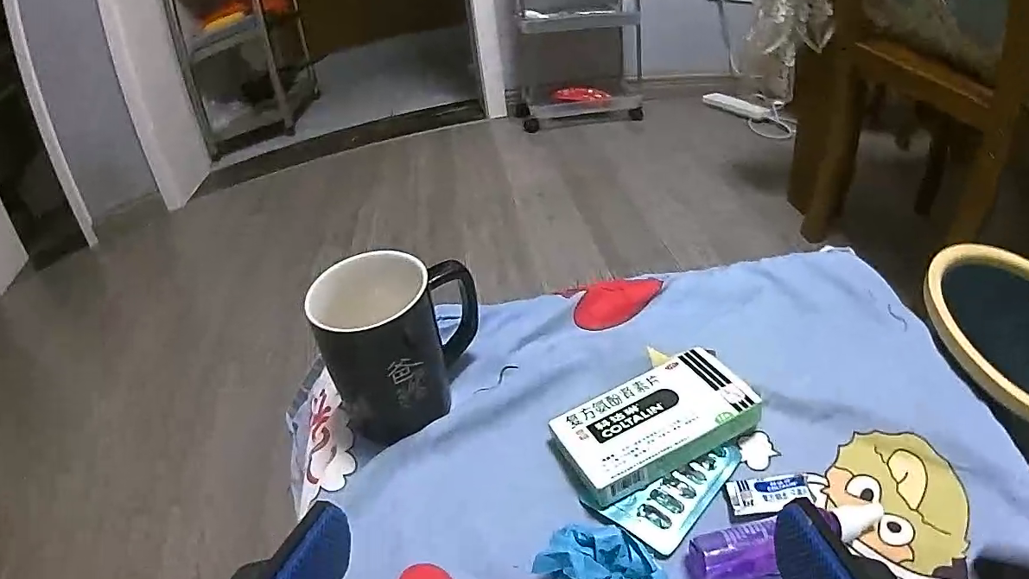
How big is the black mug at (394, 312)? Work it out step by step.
Physical size ≈ 12.4 cm
Edges: (368, 251), (440, 419)
Size in the image = √((440 - 368)² + (419 - 251)²) = 183 px
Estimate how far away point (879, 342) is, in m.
0.394
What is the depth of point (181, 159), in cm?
140.2
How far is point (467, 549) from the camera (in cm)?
30.0
